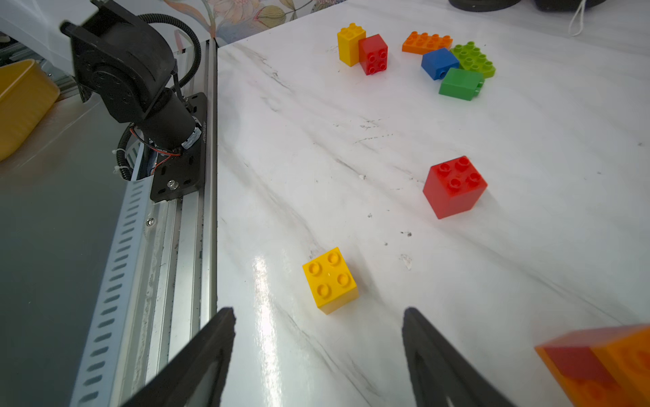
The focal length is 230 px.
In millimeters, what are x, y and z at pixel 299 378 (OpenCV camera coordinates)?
(-13, 130, 173)

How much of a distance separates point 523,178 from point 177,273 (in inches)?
13.97

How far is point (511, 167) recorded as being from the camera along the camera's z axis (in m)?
0.225

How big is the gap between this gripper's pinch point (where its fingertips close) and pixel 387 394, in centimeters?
11.2

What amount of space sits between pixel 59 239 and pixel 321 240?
1.135 feet

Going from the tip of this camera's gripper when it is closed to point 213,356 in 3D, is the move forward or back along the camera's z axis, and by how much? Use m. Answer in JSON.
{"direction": "back", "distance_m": 0.020}

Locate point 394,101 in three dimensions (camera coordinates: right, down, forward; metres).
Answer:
(0.103, -0.115, 0.302)

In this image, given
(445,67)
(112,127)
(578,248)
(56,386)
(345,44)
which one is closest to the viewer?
(578,248)

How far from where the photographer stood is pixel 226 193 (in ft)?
0.914

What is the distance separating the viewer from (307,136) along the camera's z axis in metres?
0.302

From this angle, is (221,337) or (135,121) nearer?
(221,337)

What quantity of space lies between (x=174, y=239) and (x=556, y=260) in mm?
361

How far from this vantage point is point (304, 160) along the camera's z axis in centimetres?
28.1

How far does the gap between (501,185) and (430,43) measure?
8.82 inches

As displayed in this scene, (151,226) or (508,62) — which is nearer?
(151,226)

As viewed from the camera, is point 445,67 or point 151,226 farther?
point 445,67

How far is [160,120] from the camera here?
10.95 inches

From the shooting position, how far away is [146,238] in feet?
0.872

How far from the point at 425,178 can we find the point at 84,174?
1.622 ft

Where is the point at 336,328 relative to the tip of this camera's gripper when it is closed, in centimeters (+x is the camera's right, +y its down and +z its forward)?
(1.4, 5.0, 9.0)

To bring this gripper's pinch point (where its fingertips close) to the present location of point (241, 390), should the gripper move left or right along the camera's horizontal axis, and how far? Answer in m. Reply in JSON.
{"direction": "left", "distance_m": 0.060}

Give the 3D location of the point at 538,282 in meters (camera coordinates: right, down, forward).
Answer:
(0.169, 0.062, 0.174)

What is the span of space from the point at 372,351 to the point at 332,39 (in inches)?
17.55

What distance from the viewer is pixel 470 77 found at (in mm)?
276

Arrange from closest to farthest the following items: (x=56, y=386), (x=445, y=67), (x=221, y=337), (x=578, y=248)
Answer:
(x=221, y=337) < (x=578, y=248) < (x=56, y=386) < (x=445, y=67)

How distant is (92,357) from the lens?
0.209m

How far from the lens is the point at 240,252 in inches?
9.26
